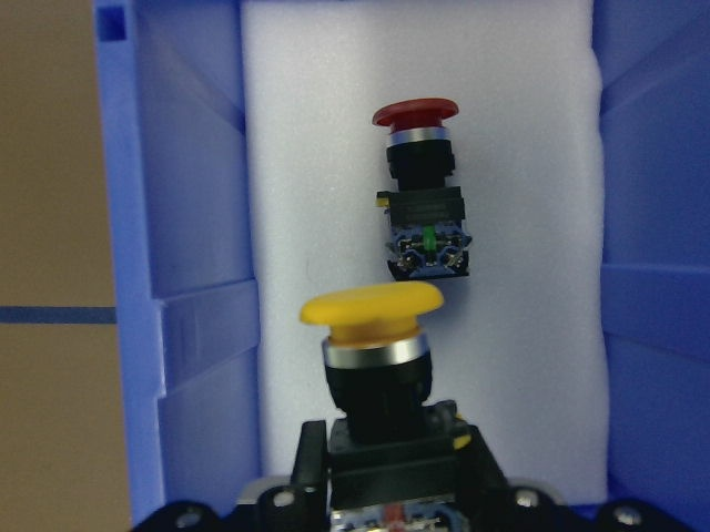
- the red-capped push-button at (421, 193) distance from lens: 0.222 meters
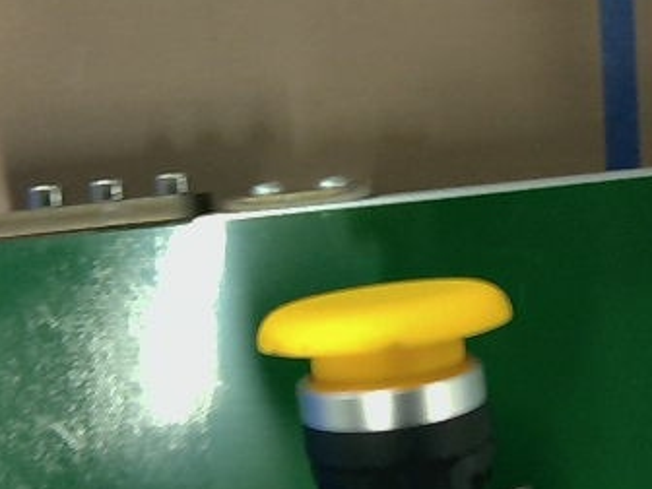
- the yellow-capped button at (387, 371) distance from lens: 0.133 meters
